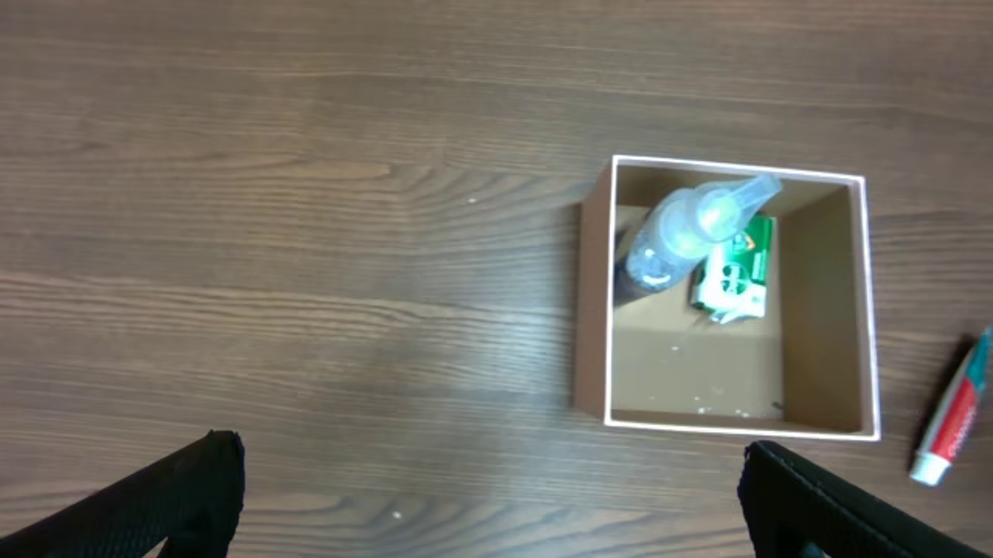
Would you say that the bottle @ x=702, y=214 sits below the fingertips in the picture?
no
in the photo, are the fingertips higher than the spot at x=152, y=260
no
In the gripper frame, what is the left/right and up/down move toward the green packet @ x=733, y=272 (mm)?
right 195 and down 105
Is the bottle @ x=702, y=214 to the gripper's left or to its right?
right
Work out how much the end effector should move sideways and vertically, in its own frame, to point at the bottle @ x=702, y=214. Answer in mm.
right 118 and down 22
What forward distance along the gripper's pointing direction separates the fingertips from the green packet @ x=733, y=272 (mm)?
308
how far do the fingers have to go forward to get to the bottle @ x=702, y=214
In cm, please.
20.8
